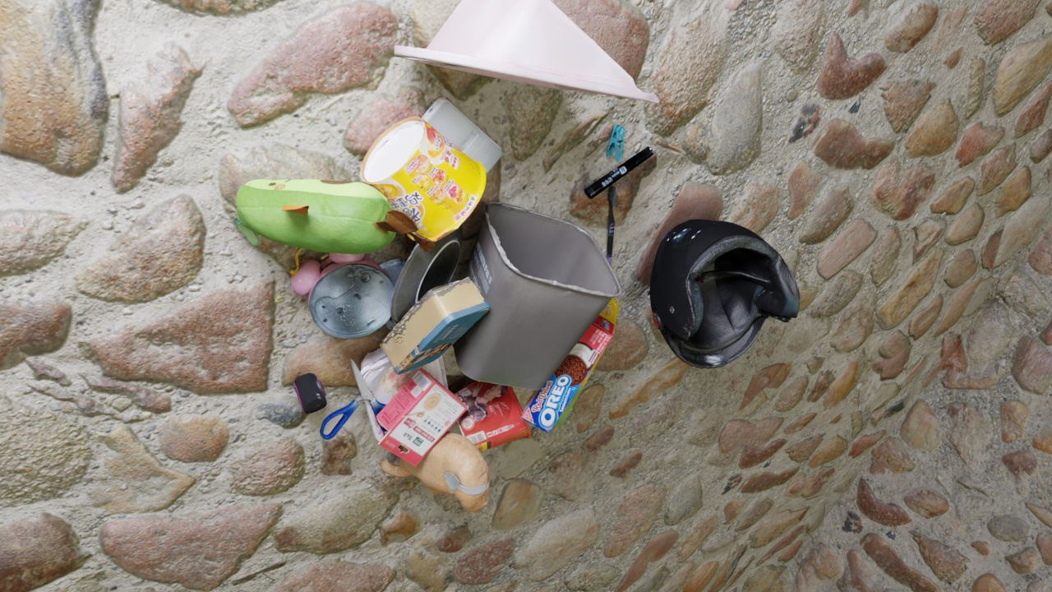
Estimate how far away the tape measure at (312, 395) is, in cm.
112.6
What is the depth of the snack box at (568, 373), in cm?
121.7
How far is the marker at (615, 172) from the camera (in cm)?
122.9
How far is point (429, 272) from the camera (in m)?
1.065
